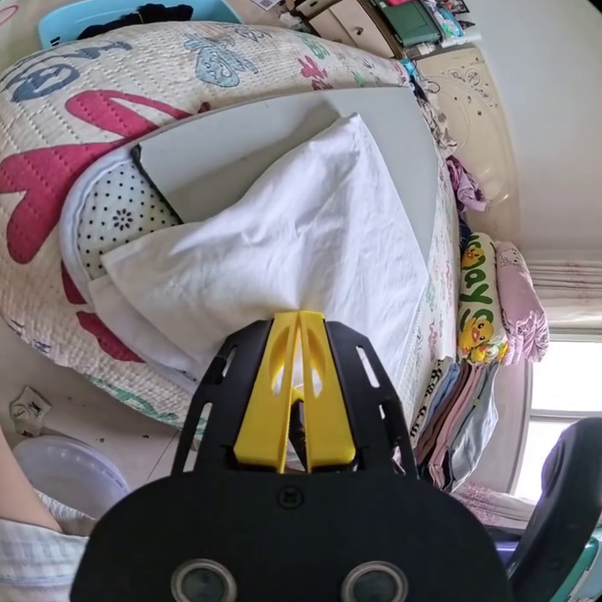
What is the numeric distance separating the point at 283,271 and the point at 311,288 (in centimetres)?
3.1

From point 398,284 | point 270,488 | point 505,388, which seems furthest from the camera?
point 505,388

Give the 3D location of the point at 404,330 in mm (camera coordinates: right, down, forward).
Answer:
(156, 44, 340)

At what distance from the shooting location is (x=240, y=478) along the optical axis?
0.047 meters

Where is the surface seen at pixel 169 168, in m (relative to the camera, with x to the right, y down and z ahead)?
(-0.073, -0.074, 0.110)

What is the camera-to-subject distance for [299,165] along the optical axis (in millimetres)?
181

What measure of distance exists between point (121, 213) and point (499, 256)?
74.20 inches

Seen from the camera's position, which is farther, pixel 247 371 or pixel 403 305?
pixel 403 305

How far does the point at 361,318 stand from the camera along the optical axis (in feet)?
0.739

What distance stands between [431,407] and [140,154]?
2.523 feet

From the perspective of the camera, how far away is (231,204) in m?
0.143

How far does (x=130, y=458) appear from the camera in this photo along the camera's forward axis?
0.435m

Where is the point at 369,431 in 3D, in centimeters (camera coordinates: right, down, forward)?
(2.1, 4.0, 6.5)

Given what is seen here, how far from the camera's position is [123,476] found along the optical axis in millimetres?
407

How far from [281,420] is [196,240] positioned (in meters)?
0.093

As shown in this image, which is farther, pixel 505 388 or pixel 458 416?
pixel 505 388

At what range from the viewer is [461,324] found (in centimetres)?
120.0

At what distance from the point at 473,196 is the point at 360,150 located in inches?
72.29

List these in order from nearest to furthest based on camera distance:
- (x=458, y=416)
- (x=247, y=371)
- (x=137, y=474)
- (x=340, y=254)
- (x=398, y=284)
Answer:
(x=247, y=371)
(x=340, y=254)
(x=398, y=284)
(x=137, y=474)
(x=458, y=416)

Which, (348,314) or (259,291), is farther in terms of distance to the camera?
(348,314)

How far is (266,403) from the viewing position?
0.246 ft

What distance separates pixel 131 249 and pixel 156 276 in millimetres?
18

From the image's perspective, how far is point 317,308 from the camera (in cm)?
18.2
